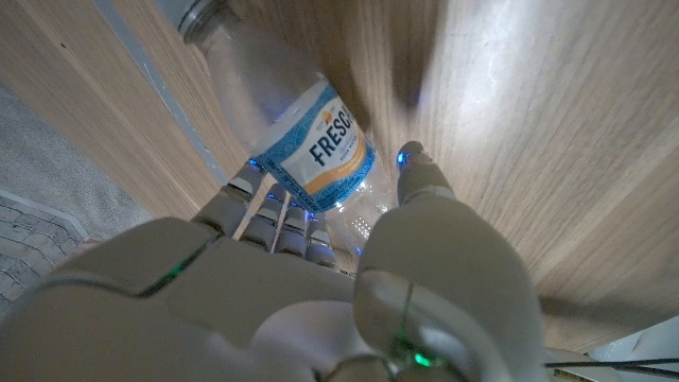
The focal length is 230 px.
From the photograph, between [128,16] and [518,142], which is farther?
[128,16]

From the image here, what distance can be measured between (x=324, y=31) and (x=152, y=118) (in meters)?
0.22

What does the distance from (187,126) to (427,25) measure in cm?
23.1

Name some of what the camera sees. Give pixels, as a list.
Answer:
- water bottle [318, 143]

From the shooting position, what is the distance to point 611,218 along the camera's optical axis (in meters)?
0.16

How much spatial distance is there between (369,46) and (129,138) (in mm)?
314

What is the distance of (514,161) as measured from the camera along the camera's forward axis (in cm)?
15.7

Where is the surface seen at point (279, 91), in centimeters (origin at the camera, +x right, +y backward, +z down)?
(-2.8, -11.8, -4.9)

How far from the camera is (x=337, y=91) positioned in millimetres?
162

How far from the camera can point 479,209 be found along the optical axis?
0.640 ft

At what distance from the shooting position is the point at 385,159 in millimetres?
189

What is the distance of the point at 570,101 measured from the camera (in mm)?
125

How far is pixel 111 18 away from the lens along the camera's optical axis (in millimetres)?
177

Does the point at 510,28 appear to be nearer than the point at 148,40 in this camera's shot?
Yes

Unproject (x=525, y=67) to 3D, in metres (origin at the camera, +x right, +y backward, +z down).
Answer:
(0.098, -0.120, -0.061)

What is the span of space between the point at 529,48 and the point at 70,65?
0.37 meters

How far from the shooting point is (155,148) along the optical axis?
0.29 metres

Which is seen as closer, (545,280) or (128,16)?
(128,16)
